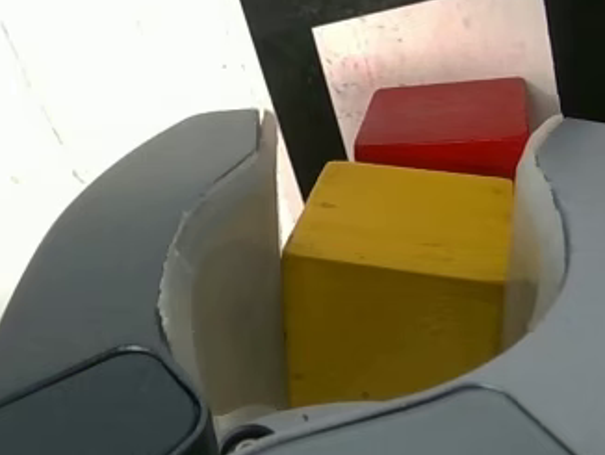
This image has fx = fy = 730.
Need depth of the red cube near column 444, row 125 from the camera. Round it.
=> About 17 cm from the camera.
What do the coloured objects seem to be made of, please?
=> Painted wood, it seems.
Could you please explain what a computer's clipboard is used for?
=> It temporarily holds copied or cut data so that it can be pasted elsewhere.
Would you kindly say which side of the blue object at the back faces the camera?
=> That object is red, not blue.
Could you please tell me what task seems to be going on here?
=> The gripper seems to be picking up or placing a yellow block.
